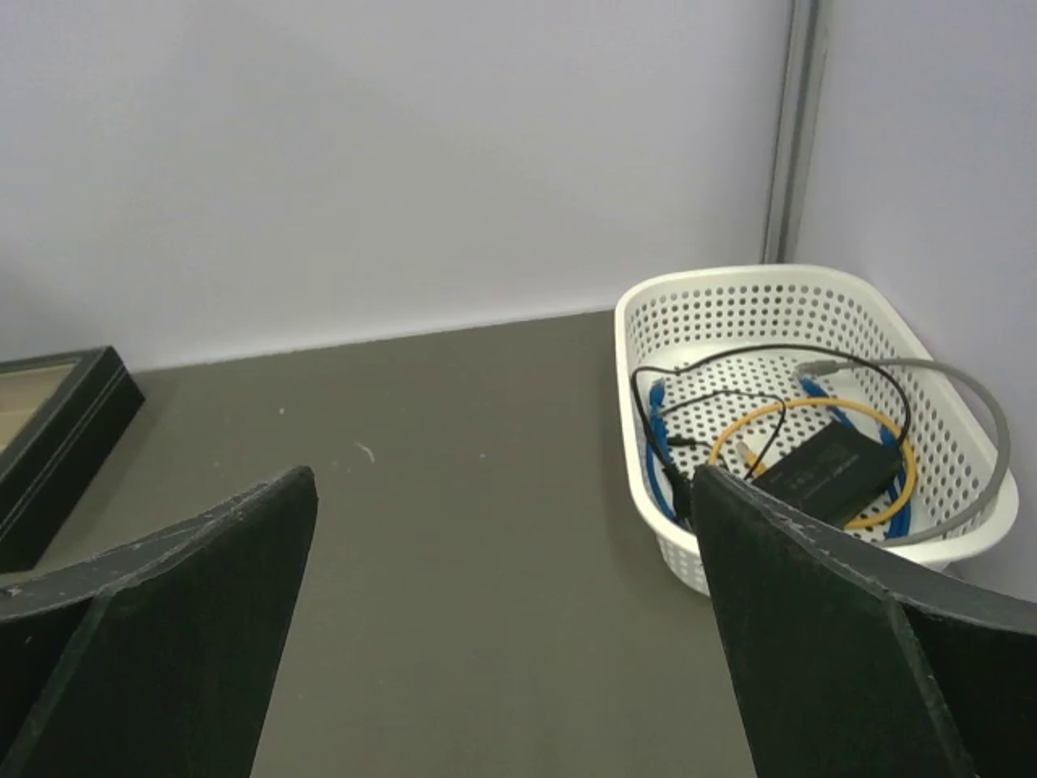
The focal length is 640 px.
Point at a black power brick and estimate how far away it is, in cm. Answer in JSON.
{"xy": [836, 470], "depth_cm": 46.9}
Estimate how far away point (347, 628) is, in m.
0.473
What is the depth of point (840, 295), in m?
0.604
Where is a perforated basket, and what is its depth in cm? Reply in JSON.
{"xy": [674, 320], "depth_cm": 65.8}
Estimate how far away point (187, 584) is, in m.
0.090
